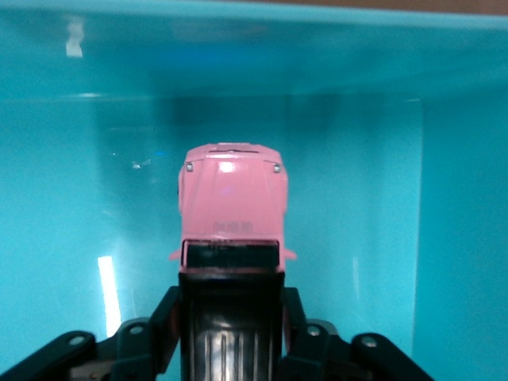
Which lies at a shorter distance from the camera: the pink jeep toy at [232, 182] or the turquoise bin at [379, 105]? The pink jeep toy is closer to the camera.
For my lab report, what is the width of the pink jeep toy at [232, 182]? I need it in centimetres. roughly 4.7 centimetres
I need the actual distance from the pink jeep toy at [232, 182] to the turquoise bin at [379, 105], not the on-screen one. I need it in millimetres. About 140 millimetres, straight-line.
